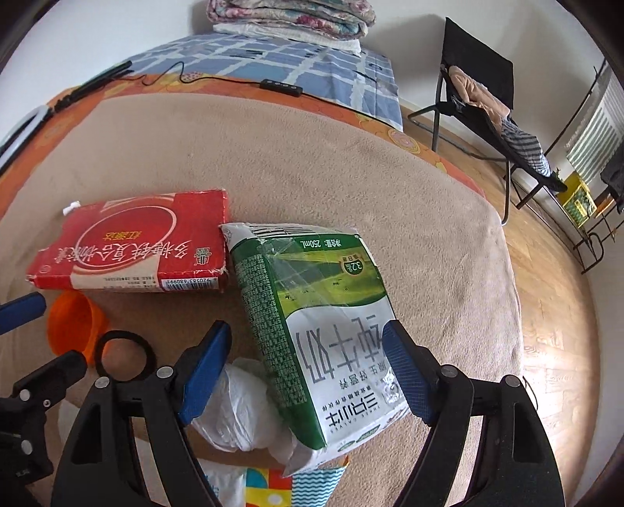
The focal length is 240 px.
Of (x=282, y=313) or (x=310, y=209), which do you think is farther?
(x=310, y=209)

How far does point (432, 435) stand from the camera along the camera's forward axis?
44mm

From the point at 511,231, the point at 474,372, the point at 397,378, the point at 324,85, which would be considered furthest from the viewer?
the point at 511,231

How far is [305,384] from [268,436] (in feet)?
0.109

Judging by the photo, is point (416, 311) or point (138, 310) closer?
point (138, 310)

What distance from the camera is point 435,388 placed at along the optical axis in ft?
0.208

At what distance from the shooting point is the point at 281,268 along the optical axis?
0.116 metres

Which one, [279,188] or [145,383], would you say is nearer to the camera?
[145,383]

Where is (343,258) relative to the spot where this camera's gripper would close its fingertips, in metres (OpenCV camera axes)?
(0.019, -0.037, 0.005)

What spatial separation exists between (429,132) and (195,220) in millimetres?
1419

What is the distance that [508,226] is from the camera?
2.894 ft

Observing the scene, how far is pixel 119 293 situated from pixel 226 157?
14.6 cm

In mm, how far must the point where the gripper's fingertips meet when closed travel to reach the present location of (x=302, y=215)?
89

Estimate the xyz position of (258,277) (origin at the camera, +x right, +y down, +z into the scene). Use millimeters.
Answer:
(-23, 8, 110)

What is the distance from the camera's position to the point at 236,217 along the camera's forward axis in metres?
0.169

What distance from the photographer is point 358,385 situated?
0.324 ft

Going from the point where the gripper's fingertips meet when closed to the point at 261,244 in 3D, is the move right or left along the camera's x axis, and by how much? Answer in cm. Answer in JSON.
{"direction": "left", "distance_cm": 2.4}

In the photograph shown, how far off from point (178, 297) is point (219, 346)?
0.057 m

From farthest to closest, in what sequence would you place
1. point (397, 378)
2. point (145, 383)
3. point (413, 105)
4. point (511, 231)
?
point (413, 105) > point (511, 231) > point (397, 378) > point (145, 383)

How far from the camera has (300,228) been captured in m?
0.139

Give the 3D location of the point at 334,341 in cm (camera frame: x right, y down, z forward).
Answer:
(1.3, 3.8, 10.6)

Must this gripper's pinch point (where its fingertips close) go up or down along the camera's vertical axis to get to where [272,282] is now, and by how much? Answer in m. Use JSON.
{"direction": "up", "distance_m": 0.026}

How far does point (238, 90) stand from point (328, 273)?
333mm

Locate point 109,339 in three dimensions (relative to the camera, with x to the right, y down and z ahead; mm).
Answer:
(-119, 48, 102)

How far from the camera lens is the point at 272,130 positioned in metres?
0.226

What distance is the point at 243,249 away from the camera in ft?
0.387

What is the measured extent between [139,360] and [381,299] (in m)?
0.147
